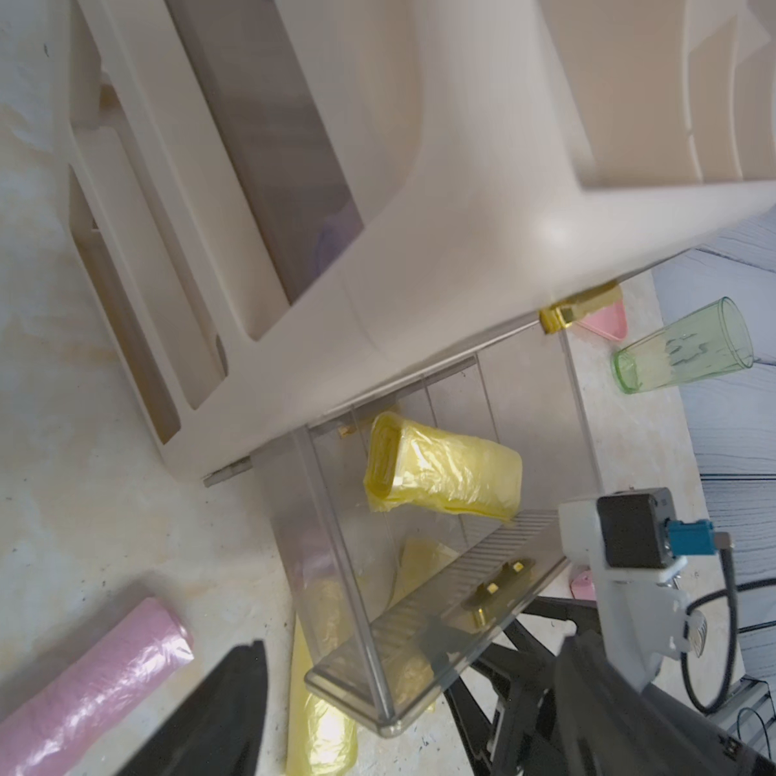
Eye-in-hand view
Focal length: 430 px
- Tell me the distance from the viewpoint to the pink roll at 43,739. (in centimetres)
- 17.7 cm
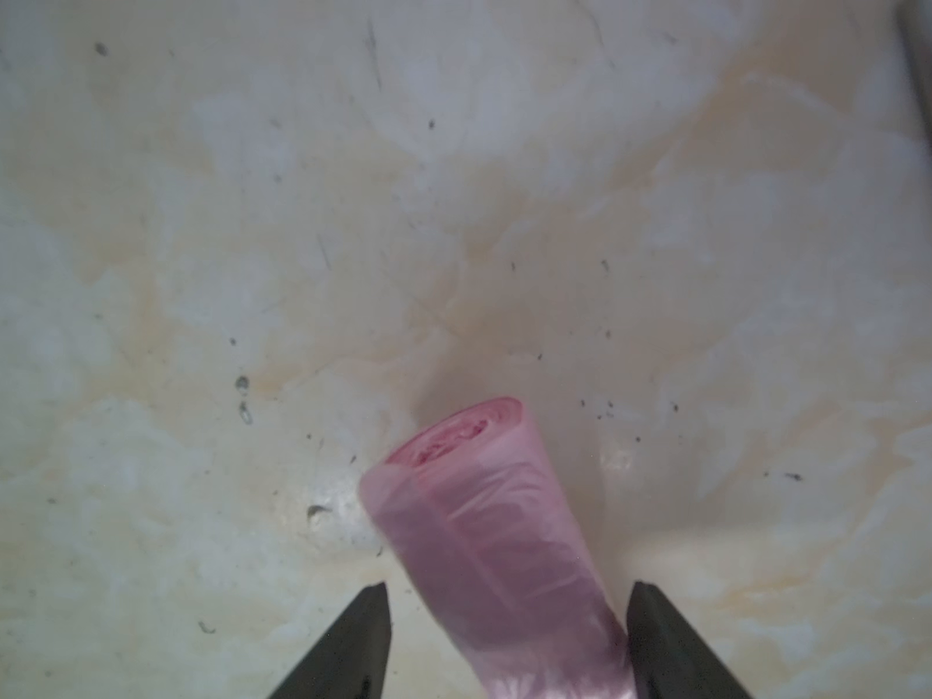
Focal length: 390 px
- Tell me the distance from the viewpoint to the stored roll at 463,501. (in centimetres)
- 7.4 cm
